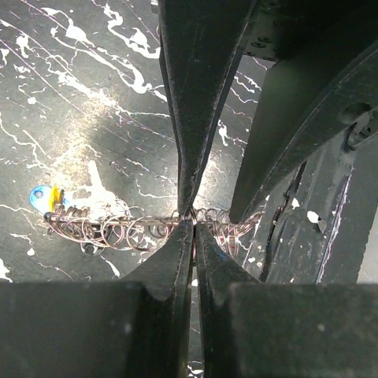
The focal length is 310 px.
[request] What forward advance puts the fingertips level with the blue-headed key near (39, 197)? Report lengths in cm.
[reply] 8.9
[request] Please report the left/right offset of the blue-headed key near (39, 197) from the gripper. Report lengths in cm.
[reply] left 14.0
